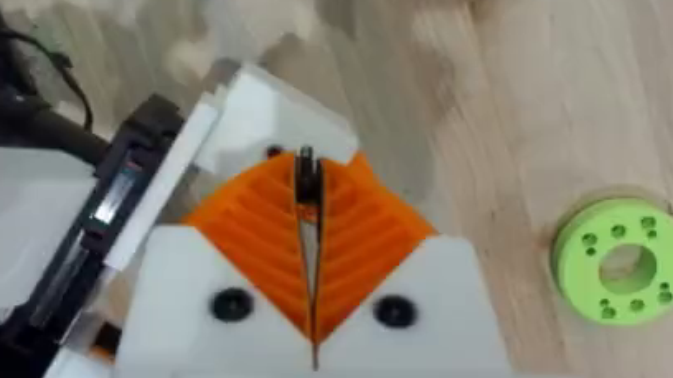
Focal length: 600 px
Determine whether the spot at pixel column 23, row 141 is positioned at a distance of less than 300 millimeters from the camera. Yes
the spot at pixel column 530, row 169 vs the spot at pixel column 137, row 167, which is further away The spot at pixel column 530, row 169
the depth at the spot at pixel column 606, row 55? 391 millimeters
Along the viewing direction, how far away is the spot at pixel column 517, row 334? 459 millimeters
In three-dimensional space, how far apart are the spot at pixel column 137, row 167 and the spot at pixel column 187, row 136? 21 millimeters
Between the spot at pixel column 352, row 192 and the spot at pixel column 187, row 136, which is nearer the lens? The spot at pixel column 352, row 192
